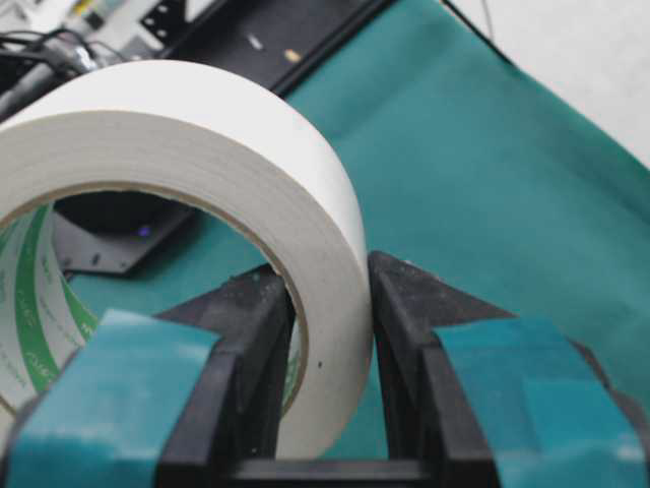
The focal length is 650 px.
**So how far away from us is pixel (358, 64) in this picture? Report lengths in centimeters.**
I'd say 62.4 centimeters.

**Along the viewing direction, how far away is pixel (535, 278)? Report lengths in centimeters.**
About 44.4 centimeters.

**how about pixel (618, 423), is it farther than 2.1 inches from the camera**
yes

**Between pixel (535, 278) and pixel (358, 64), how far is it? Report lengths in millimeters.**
288 millimeters

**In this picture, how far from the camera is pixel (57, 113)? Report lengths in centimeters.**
Depth: 11.5 centimeters.

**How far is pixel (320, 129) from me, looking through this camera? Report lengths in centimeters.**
Roughly 60.9 centimeters.

